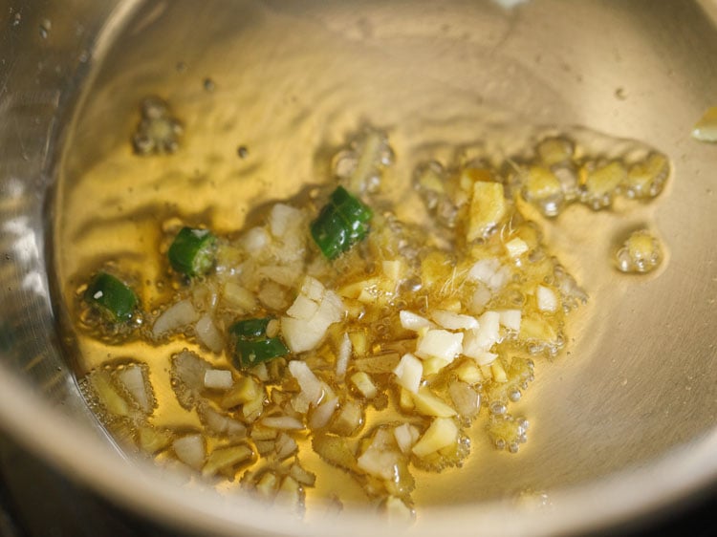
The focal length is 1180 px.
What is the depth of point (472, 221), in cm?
22.0
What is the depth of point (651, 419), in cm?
21.2
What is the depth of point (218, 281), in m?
0.218
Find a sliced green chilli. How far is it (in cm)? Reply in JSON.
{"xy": [340, 224], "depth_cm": 21.5}
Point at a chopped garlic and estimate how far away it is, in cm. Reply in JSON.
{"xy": [315, 320], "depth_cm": 20.7}
